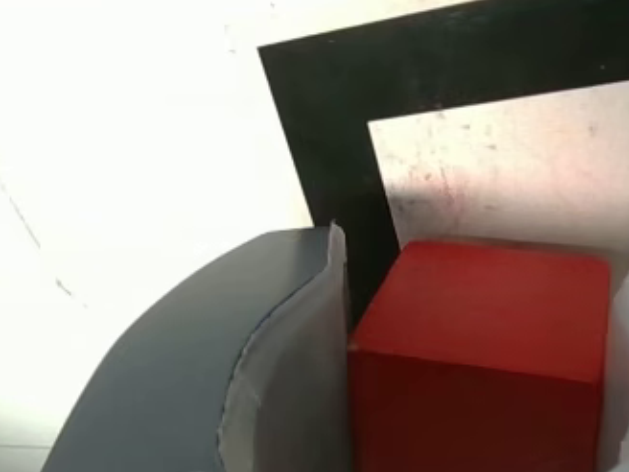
- Tell me which of pixel [18, 428] and pixel [121, 14] sits nearer to the lens. Format: JSON
- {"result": "pixel [121, 14]"}
- How far is pixel [167, 98] from me, looking through this camera? Report lengths in millimeters. Format: JSON
- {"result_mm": 162}
- From the camera's point of view, is pixel [367, 202] or pixel [474, 329] farther away? Format: JSON
- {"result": "pixel [367, 202]"}
- What's the as-the-crow-flies distance from pixel [18, 428] to pixel [204, 361]? Report lengths in millimeters. Format: JSON
- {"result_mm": 183}
